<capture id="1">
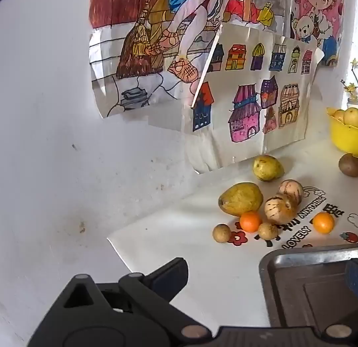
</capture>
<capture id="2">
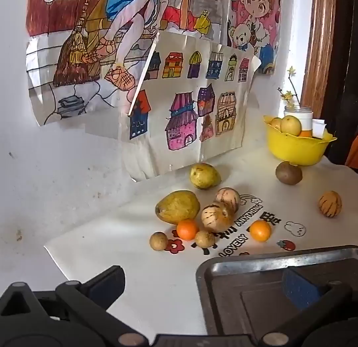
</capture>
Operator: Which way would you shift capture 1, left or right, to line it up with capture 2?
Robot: left
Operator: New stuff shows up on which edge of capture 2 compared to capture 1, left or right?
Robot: right
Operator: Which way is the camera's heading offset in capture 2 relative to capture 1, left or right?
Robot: right
